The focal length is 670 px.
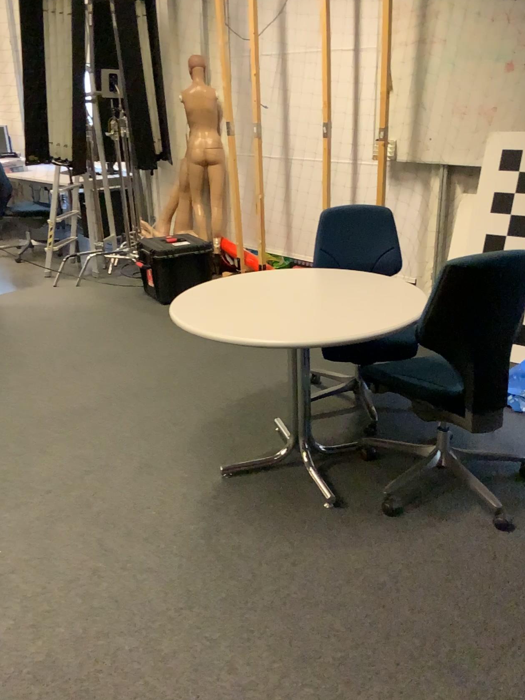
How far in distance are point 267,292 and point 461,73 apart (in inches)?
86.4

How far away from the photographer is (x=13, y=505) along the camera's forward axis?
2582mm

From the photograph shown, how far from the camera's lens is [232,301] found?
2.53 metres

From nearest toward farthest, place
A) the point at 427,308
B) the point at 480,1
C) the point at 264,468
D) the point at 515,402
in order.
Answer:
1. the point at 427,308
2. the point at 264,468
3. the point at 515,402
4. the point at 480,1

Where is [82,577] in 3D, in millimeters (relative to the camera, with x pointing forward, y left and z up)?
(2189, 584, -739)

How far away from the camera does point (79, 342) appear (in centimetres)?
422

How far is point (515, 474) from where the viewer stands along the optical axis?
2687 mm

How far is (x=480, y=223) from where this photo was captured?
12.8ft

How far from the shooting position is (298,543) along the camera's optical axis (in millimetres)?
2329

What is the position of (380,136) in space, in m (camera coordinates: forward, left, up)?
(4.18, -0.75, 1.36)

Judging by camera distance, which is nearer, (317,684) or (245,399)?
(317,684)

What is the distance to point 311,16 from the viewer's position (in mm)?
4524

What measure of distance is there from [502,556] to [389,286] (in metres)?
1.09

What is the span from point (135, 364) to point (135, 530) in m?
1.58

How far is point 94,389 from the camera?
11.7 feet

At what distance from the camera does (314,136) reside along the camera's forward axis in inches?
189

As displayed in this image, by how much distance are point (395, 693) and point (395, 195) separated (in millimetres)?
3352

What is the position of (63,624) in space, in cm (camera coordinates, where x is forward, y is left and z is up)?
(200, 59, -81)

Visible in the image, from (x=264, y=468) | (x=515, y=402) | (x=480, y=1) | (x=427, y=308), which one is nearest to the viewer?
(x=427, y=308)

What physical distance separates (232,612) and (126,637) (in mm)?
316

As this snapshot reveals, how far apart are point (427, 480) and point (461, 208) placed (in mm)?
2060

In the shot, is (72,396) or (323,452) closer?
(323,452)

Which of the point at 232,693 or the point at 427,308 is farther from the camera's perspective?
the point at 427,308
